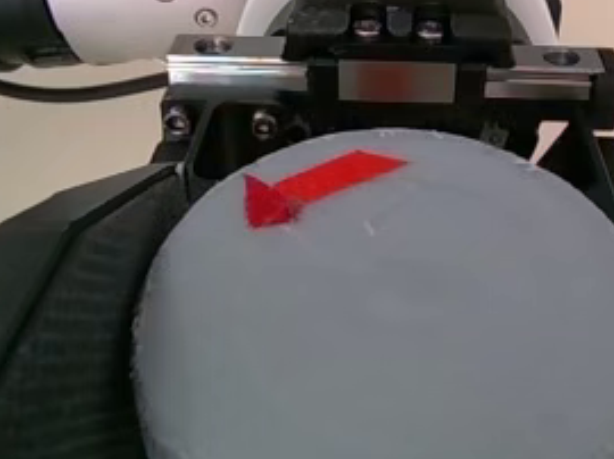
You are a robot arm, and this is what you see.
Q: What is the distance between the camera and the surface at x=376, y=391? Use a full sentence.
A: The camera sees the surface at x=376, y=391 at a depth of 0.076m.
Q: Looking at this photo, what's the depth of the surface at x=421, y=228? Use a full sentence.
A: The distance from the camera to the surface at x=421, y=228 is 0.088m.
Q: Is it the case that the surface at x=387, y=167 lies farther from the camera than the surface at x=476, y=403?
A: Yes.
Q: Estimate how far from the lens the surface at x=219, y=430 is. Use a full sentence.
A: Relative to the camera, the surface at x=219, y=430 sits at a depth of 0.075m.
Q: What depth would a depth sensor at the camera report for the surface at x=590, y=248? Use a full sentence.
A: In this image, the depth of the surface at x=590, y=248 is roughly 0.086m.
